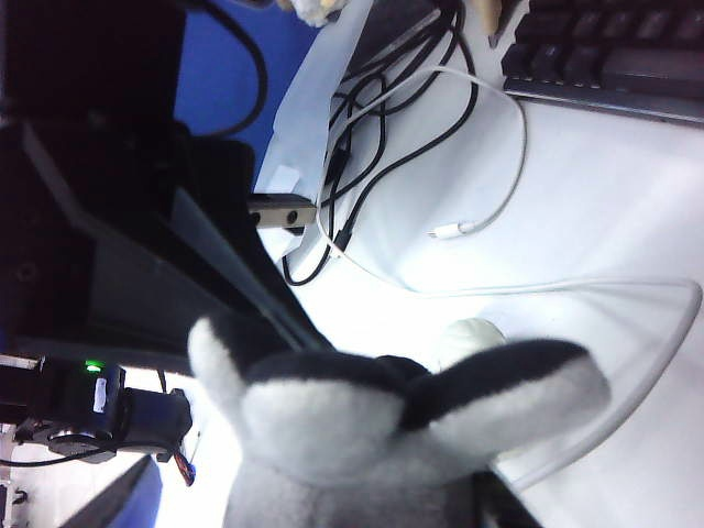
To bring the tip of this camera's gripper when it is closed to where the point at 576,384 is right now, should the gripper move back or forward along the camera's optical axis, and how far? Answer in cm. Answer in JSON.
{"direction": "back", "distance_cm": 3.3}

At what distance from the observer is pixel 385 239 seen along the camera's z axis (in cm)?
39.0

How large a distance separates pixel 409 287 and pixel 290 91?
223 millimetres

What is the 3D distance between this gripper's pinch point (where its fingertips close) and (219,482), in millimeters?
402

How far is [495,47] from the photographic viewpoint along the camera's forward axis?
1.194 feet

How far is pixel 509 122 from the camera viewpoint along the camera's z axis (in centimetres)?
33.6

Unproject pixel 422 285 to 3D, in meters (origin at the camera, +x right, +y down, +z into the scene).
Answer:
(0.045, 0.016, 0.348)

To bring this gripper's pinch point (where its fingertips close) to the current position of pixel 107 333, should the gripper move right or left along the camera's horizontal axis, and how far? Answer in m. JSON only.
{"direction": "left", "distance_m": 0.053}

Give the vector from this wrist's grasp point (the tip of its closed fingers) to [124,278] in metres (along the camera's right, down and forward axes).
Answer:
(-0.047, -0.033, 0.025)

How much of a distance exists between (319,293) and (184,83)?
230 millimetres

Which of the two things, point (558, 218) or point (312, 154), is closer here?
point (558, 218)

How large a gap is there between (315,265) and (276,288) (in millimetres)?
334

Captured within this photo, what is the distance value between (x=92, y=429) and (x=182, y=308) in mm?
372

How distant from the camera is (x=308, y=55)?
0.456 m

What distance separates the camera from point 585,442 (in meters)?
0.243

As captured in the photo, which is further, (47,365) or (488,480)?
(47,365)

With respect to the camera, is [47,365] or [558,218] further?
[47,365]

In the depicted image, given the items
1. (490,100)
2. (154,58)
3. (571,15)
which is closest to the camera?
(154,58)

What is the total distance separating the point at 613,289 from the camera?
0.839ft

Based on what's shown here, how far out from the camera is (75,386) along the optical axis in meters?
0.419

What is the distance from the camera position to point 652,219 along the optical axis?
0.253m

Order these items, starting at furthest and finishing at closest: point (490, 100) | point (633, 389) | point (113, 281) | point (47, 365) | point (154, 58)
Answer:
point (47, 365), point (490, 100), point (633, 389), point (154, 58), point (113, 281)

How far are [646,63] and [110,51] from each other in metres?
0.236

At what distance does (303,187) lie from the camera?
1.435 feet

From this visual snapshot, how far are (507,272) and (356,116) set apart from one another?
0.218 meters

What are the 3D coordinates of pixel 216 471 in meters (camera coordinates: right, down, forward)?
(-0.129, 0.190, 0.456)

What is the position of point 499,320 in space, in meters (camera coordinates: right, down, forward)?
(0.084, 0.034, 0.296)
